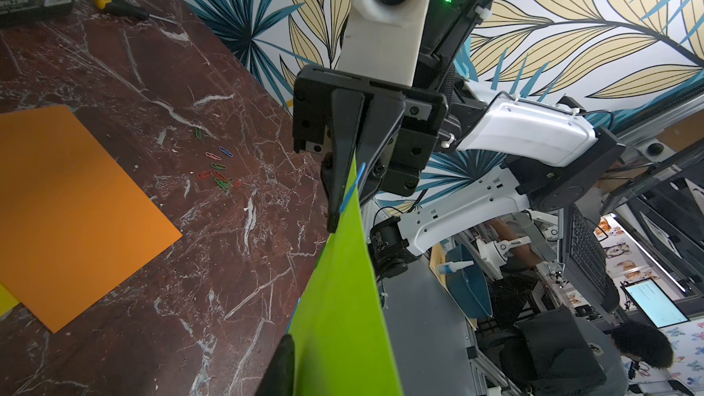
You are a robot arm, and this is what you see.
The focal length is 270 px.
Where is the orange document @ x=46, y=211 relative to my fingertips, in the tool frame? left: 28.2 cm; down: 5.6 cm; forward: 17.6 cm
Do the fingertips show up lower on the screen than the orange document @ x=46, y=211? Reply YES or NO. YES
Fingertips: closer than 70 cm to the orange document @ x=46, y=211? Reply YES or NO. YES
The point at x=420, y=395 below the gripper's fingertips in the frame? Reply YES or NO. YES
